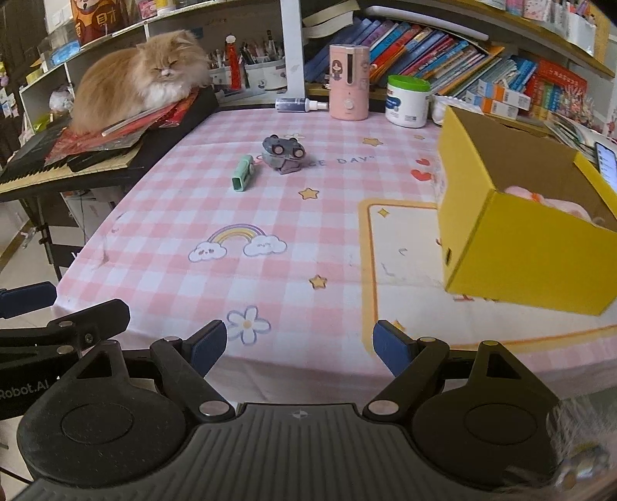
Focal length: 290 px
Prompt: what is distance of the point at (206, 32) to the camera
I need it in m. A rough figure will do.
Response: roughly 0.72 meters

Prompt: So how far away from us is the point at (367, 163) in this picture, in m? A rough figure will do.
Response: roughly 0.42 meters

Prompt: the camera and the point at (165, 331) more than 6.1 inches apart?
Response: yes

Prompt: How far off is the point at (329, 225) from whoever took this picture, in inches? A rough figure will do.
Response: roughly 13 inches

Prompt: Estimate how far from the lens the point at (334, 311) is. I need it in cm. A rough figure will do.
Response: roughly 25 centimeters

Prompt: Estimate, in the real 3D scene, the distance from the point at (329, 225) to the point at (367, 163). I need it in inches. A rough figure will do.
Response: roughly 6 inches

